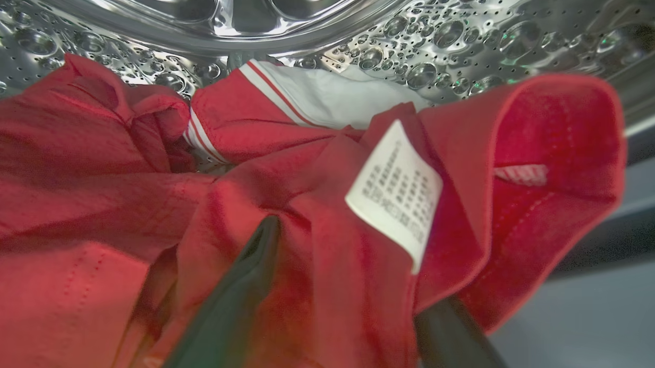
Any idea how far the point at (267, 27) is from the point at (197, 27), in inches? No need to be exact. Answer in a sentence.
The direct distance between the point at (267, 27) and the point at (197, 27) works out to 3 inches.
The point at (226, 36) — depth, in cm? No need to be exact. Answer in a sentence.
The point at (226, 36) sits 25 centimeters from the camera.
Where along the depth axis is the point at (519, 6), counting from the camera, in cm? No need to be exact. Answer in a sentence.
The depth of the point at (519, 6) is 20 centimeters.
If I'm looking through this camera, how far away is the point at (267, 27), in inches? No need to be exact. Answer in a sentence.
The point at (267, 27) has a depth from the camera of 10 inches.
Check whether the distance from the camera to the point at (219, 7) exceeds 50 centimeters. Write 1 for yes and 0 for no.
0
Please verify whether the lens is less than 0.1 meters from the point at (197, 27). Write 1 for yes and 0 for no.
0
